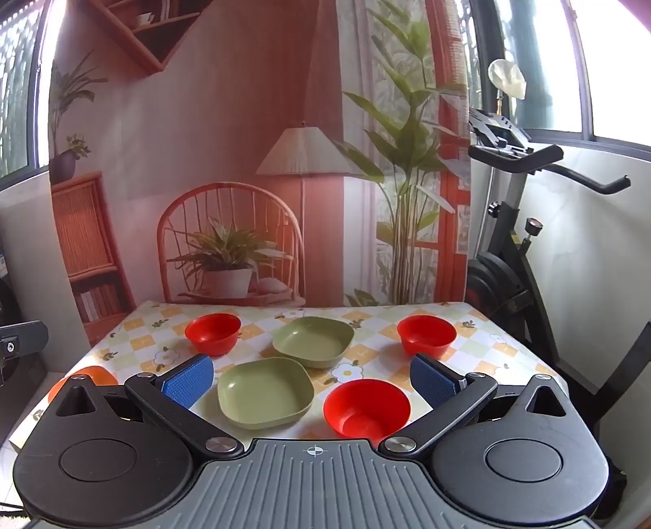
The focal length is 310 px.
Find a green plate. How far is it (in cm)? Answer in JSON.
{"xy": [317, 342], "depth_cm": 61.4}
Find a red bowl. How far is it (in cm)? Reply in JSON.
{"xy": [220, 327], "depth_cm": 63.1}
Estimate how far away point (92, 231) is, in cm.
71.0
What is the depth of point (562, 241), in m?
0.79
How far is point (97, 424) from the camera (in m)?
0.05
